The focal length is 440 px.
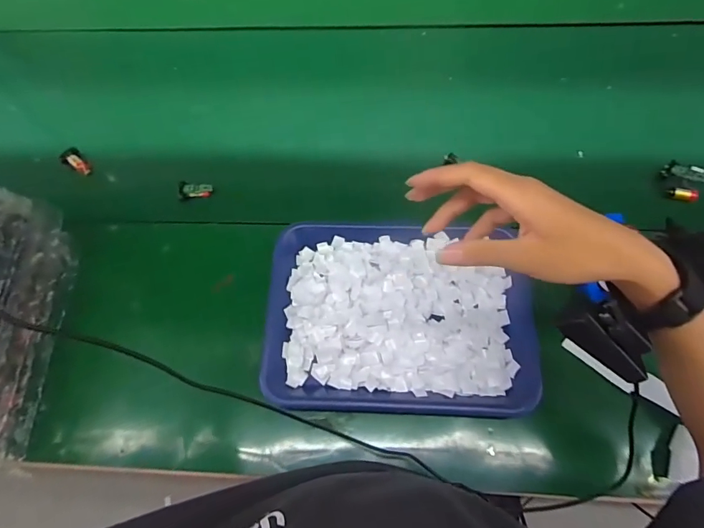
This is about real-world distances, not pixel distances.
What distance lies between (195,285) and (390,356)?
324mm

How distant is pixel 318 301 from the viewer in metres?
0.596

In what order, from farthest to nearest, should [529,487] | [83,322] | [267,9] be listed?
[267,9] → [83,322] → [529,487]

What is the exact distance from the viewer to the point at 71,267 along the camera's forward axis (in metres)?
0.665

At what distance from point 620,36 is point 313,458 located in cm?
185.4

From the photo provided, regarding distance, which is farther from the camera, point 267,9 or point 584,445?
point 267,9

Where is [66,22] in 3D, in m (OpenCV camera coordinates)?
(-0.610, -0.516, 0.939)

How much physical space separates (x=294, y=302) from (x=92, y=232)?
308 mm

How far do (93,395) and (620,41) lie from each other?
77.84 inches

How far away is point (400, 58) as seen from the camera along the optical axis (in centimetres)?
78.3

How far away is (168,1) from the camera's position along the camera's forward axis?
3.137 ft

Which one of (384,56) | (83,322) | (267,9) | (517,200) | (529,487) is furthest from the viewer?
(267,9)

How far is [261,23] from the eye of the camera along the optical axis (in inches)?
39.19

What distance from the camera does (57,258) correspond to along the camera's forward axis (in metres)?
0.644

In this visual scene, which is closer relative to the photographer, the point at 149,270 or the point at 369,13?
the point at 149,270

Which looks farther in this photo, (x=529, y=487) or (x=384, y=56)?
(x=384, y=56)

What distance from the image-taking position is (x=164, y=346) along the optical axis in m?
0.647

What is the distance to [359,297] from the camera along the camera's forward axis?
0.588 m

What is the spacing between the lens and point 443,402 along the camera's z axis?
1.738 feet

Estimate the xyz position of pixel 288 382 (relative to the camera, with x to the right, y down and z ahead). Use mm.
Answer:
(-81, 152, 563)

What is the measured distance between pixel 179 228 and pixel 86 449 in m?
0.334

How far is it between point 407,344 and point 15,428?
48.7 centimetres

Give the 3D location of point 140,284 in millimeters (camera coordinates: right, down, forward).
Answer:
(-310, 30, 644)
